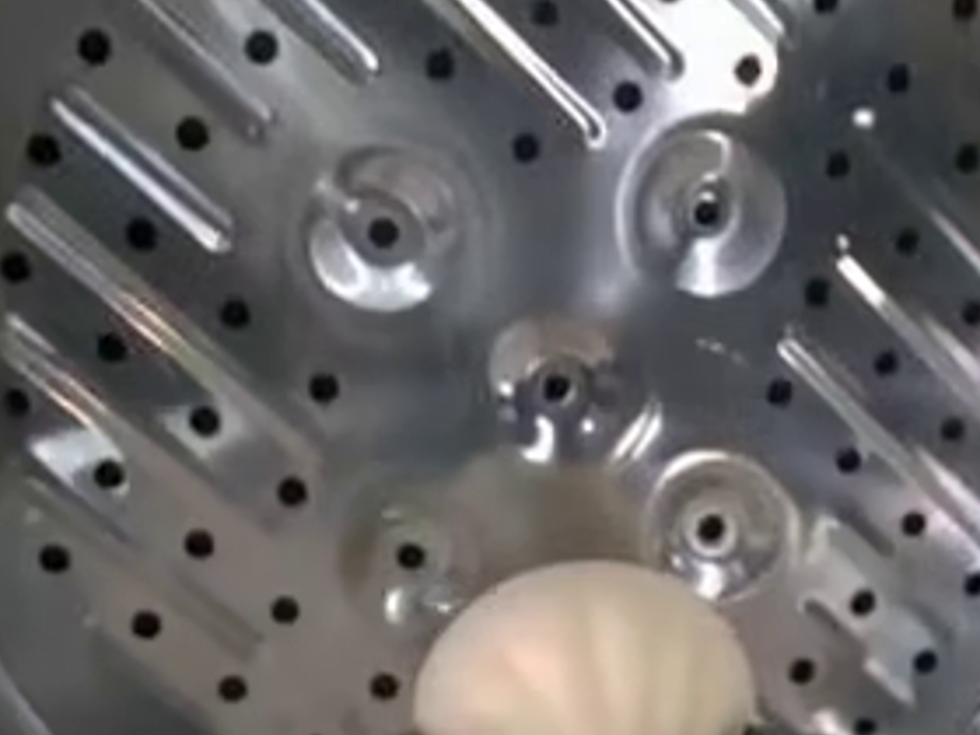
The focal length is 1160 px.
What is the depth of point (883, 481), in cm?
28.6
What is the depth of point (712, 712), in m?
0.234
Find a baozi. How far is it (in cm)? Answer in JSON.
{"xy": [589, 701], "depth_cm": 23.0}
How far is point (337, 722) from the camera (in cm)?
27.9
